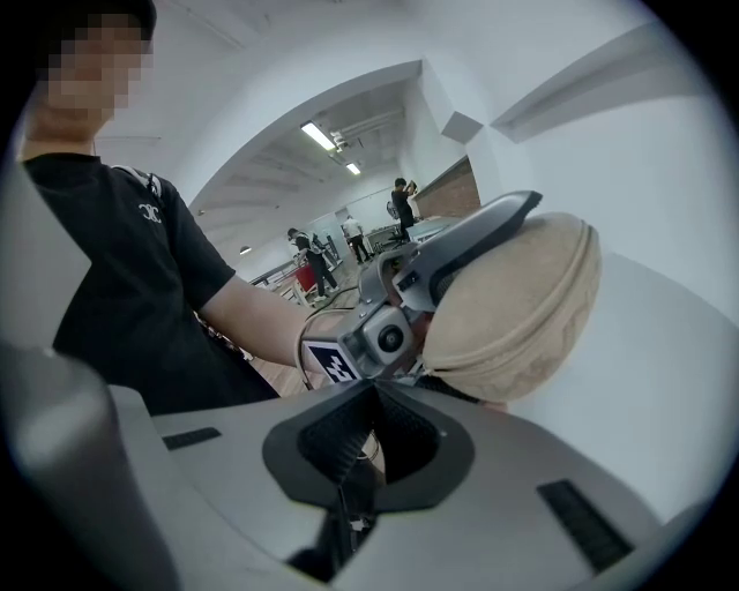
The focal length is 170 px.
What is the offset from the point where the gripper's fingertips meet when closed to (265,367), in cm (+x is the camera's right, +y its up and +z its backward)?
(-147.9, -95.2, -198.3)

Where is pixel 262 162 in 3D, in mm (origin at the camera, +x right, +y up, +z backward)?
(-2577, 3141, -3094)

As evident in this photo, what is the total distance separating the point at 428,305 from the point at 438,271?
0.093 feet

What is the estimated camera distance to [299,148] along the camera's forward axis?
3.269 m

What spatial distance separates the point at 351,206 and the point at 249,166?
3357mm

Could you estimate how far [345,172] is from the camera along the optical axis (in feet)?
16.937

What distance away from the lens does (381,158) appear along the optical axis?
4949 mm

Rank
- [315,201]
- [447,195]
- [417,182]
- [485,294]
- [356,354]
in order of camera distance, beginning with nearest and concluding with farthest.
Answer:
[485,294] → [356,354] → [447,195] → [417,182] → [315,201]

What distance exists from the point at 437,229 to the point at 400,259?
2554mm

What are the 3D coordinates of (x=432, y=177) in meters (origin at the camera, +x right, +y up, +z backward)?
(1.022, 2.009, -2.535)

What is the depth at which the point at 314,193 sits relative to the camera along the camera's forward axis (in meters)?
5.391

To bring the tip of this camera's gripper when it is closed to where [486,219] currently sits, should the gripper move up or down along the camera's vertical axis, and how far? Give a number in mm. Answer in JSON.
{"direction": "up", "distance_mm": 102}

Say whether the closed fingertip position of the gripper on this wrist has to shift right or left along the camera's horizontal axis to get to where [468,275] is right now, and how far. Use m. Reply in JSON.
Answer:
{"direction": "right", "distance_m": 0.067}

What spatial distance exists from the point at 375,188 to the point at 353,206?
96.0cm

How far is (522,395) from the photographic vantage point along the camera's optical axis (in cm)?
7.0

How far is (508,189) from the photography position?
2.839 feet

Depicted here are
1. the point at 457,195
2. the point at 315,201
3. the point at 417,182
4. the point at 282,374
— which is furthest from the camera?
the point at 315,201

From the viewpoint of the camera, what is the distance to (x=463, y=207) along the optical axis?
2150mm

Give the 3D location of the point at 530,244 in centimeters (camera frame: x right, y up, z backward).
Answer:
(9.5, 3.1, -8.0)

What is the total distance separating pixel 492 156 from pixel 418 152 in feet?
8.222

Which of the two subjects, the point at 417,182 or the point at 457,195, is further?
the point at 417,182

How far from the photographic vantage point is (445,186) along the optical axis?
2.481m

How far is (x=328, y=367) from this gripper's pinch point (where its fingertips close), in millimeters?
40

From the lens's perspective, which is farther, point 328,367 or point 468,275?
point 328,367

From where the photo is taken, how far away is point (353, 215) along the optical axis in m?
5.662

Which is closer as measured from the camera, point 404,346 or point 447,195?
point 404,346

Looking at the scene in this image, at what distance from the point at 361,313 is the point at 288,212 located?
6.792 m
